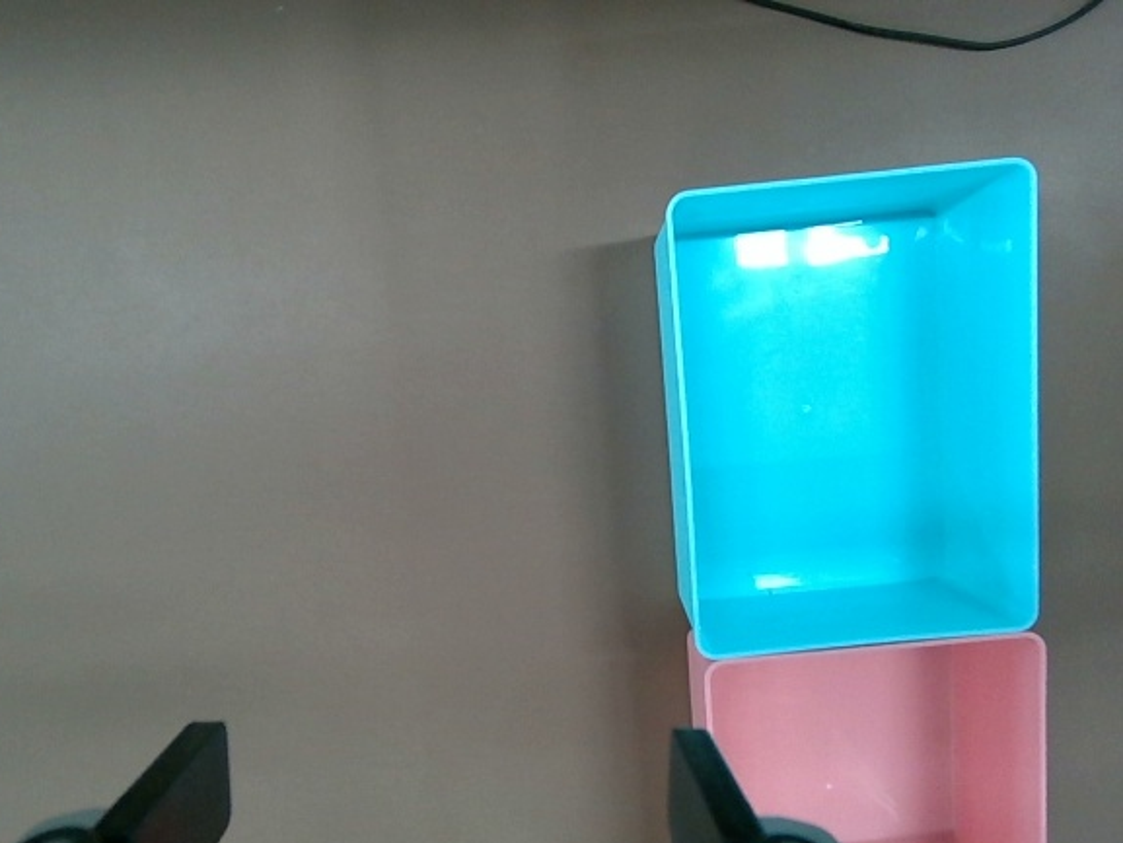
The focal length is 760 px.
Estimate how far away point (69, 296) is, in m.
0.602
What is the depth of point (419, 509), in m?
0.617
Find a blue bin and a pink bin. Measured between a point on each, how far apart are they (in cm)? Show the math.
Blue bin: pixel (847, 316), depth: about 59.4 cm
Pink bin: pixel (904, 748), depth: about 63.1 cm
Offset in the image plane: about 36.3 cm
Depth offset = 63.1 - 59.4 = 3.7 cm
Total distance = sqrt(offset in the image plane^2 + depth offset^2) = sqrt(36.3^2 + 3.7^2) = 36.5 cm
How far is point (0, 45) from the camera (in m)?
0.581
